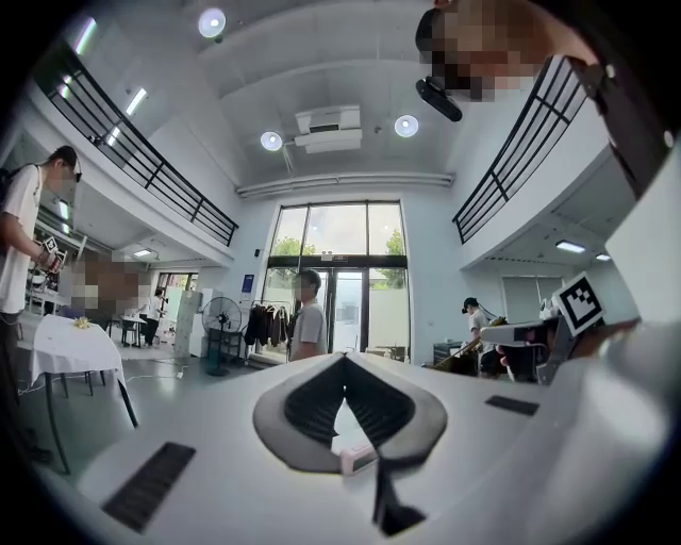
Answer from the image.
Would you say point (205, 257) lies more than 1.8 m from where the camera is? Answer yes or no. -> yes
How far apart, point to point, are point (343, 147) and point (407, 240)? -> roughly 2.79 m
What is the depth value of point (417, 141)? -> roughly 3.33 m
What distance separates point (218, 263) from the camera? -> roughly 3.63 m
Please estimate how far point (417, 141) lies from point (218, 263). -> roughly 6.24 m
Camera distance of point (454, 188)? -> roughly 3.44 m
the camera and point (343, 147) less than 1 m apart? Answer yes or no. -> no
